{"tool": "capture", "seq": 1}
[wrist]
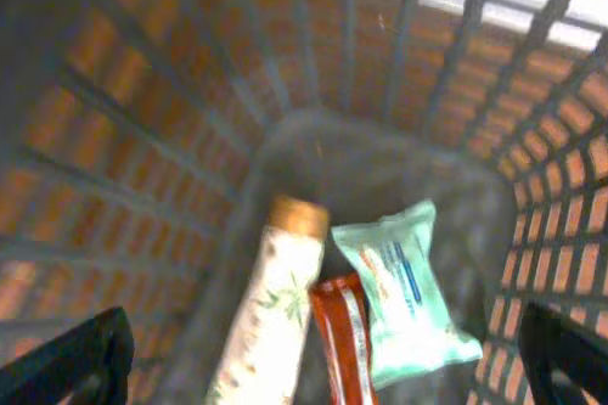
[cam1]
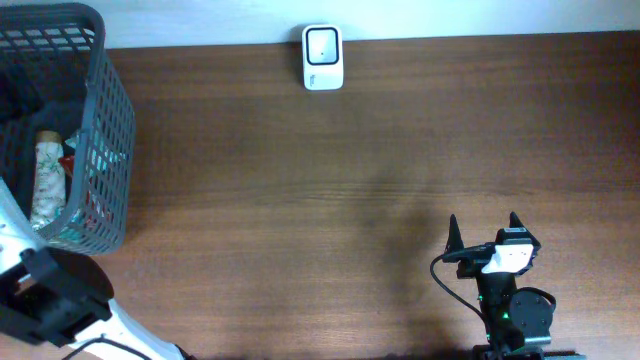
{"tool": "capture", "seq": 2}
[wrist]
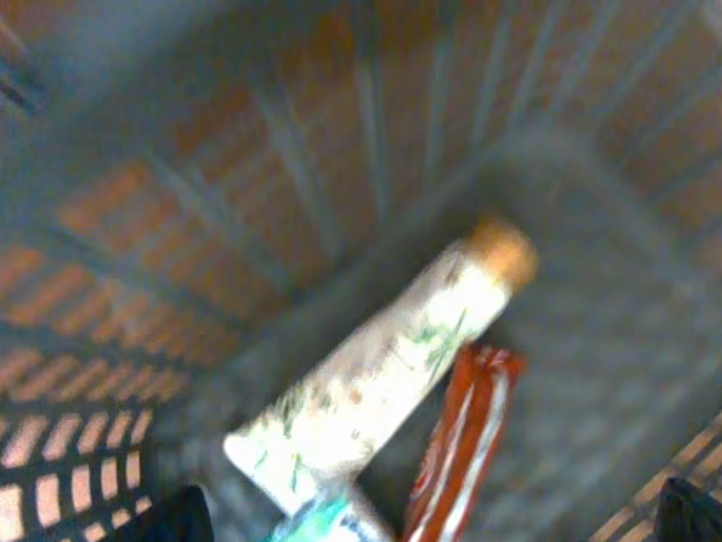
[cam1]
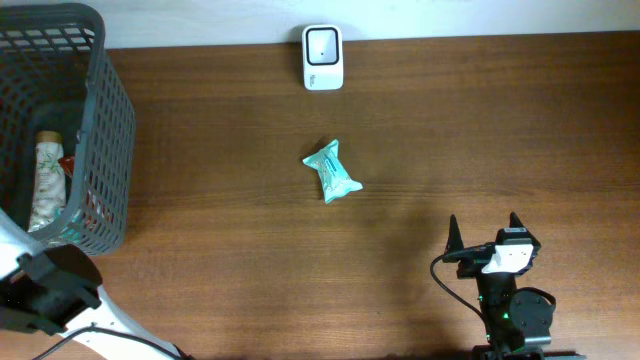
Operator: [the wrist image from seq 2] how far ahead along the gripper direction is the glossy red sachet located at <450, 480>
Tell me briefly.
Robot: Approx. 192 millimeters.
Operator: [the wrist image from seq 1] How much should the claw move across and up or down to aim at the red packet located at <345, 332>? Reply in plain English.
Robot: Needs 14 millimeters to the right and 157 millimeters down to point at the red packet located at <345, 332>.
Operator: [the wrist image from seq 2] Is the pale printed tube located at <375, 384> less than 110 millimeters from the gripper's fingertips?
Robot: no
